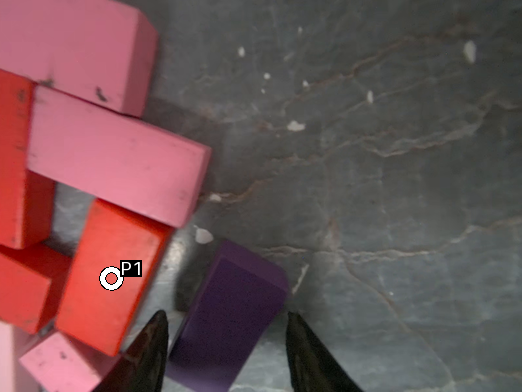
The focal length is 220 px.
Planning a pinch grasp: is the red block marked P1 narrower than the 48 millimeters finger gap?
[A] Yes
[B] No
[A] Yes
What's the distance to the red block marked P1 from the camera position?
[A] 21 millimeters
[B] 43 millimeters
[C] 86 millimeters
[C] 86 millimeters
